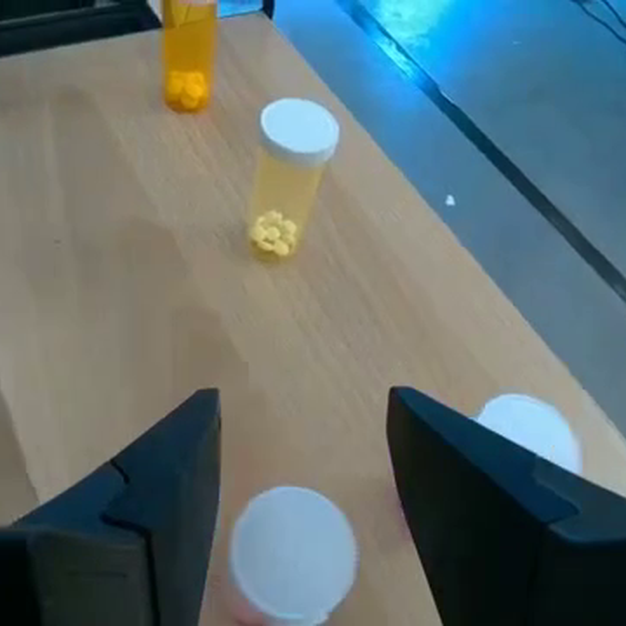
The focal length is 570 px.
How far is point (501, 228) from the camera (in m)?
1.651
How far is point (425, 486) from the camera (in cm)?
8.8
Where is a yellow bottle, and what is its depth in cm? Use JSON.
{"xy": [181, 37], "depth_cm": 24.1}
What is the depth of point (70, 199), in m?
0.235
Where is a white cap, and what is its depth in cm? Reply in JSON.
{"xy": [301, 131], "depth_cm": 18.4}
